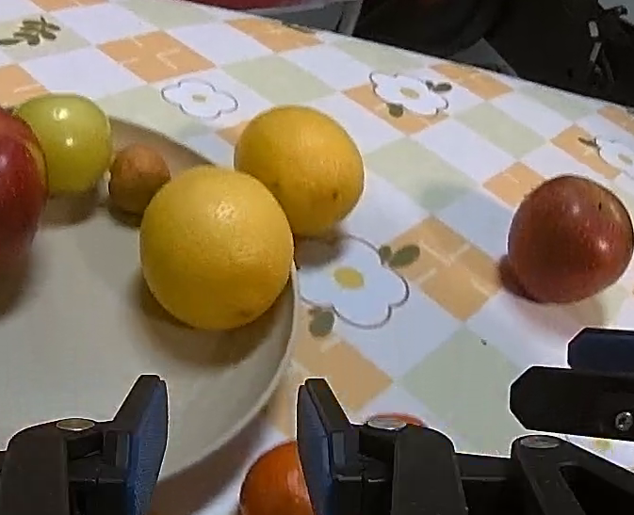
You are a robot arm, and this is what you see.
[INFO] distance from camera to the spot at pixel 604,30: 1046 mm
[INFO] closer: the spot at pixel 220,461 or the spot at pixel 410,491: the spot at pixel 410,491
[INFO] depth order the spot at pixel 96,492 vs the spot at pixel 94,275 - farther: the spot at pixel 94,275
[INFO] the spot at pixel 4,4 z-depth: 422 mm
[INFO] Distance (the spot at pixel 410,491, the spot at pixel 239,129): 314 mm
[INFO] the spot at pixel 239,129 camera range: 382 mm
